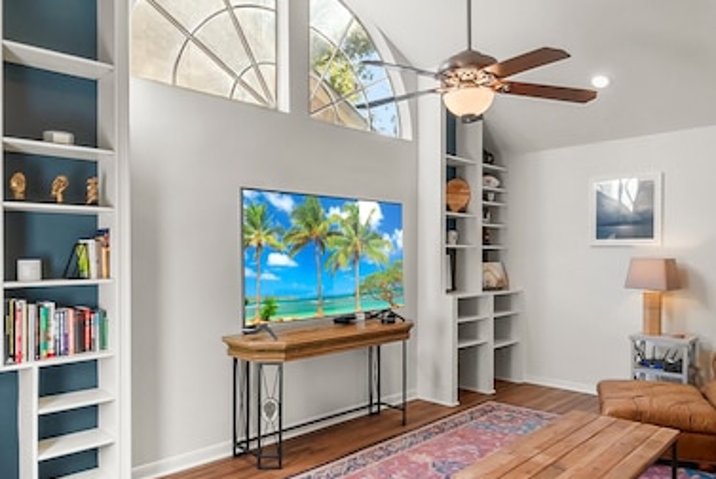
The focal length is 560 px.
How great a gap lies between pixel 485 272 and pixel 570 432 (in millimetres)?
2820

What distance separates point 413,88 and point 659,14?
2.07 meters

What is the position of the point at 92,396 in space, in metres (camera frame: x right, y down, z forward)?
(-1.36, 0.81, 3.05)

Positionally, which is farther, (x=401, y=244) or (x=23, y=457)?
(x=401, y=244)

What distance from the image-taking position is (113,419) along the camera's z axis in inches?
121

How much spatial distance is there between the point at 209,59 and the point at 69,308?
1807mm

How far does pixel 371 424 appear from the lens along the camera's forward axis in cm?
424

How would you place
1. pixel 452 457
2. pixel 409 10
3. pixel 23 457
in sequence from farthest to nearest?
1. pixel 409 10
2. pixel 452 457
3. pixel 23 457

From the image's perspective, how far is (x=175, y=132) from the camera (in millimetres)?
3476

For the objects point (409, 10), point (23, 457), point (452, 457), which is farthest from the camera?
point (409, 10)

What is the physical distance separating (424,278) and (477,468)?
9.11 ft

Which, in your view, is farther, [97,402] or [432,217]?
[432,217]

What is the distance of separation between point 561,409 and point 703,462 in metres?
1.45

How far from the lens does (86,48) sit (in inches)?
125

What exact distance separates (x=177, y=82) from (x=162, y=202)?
79 cm

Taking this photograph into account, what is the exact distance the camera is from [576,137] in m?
5.05

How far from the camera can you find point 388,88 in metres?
4.89

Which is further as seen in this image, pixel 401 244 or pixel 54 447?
pixel 401 244

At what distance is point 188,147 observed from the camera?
3.53 meters

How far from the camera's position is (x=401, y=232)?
4816 mm

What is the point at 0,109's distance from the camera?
2683 mm

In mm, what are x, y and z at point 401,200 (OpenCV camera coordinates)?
(387, -335, 4826)

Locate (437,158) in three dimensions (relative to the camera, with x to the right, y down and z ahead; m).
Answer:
(0.70, -0.70, 4.84)
